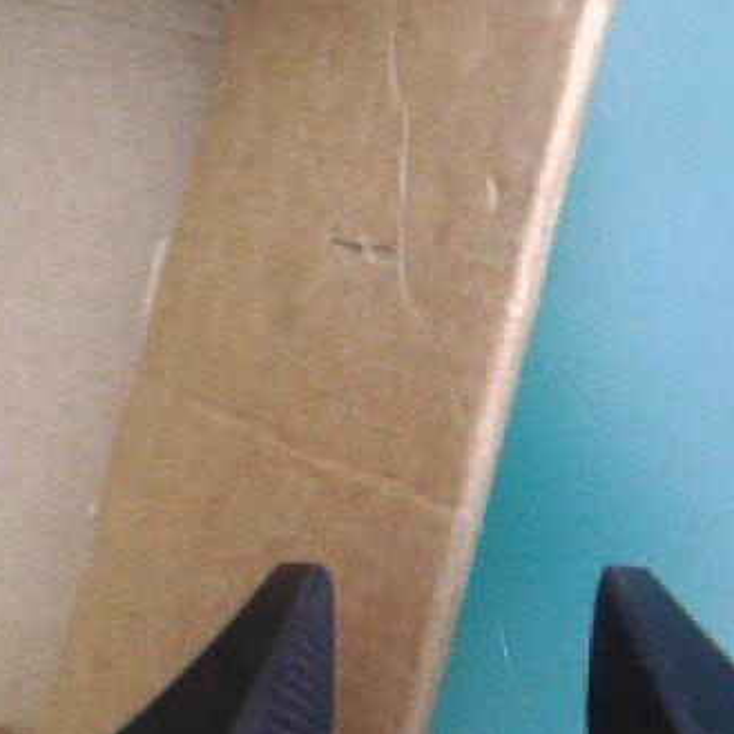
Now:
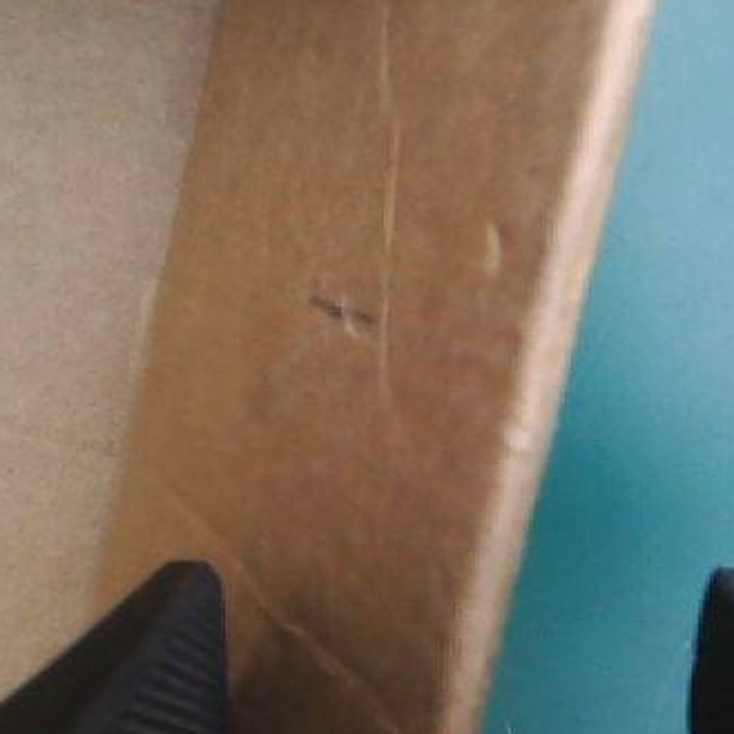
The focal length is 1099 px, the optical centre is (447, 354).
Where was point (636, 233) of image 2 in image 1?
[600, 232]
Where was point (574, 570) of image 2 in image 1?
[542, 506]
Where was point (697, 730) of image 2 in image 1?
on the gripper
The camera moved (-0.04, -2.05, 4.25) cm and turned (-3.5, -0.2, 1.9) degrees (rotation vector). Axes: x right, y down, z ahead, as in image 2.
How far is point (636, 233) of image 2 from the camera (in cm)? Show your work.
Match in image 1: (600, 232)
Lens distortion: small
Without the rotation = (600, 232) rotated by (3.5, 0.2, -1.9) degrees = (600, 158)
Parallax in y = 158 − 233 = -75 px
Pixels from centre = 158 − 354 = -196 px
Depth = (focal length × move down − pixels from centre × move ahead) / parallax = (1099 × (-2.05) − (-196) × 4.25) / (-75) = (-2252.95 − (-833)) / (-75) = -1419.95 / (-75) = 18.9 cm
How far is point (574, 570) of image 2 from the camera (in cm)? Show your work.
Match in image 1: (542, 506)
Lens distortion: small
Without the rotation = (542, 506) rotated by (3.5, 0.2, -1.9) degrees = (549, 435)
Parallax in y = 435 − 570 = -135 px
Pixels from centre = 435 − 354 = 81 px
Depth = (focal length × move down − pixels from centre × move ahead) / parallax = (1099 × (-2.05) − 81 × 4.25) / (-135) = (-2252.95 − 344.25) / (-135) = -2597.2 / (-135) = 19.2 cm
